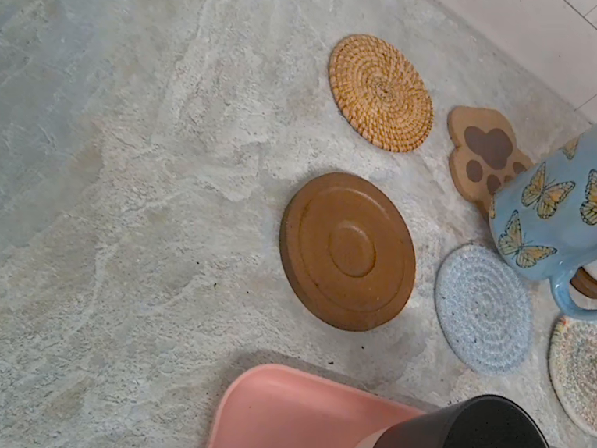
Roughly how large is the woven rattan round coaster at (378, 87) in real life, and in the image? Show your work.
Physical size ≈ 10.7 cm
Edge pixels: (345, 38), (414, 147)
Size in pixels = √((414 - 345)² + (147 - 38)²) = 129 px
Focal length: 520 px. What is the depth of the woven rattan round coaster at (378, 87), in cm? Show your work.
Depth = focal length · physical size / size in pixels = 520 · 10.7 / 129 = 43.1 cm
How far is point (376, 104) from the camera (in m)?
0.449
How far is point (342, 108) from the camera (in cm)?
42.9
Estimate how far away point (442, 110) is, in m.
0.503
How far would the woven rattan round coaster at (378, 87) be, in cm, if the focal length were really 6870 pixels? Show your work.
Depth = focal length · physical size / size in pixels = 6870 · 10.7 / 129 = 569.8 cm
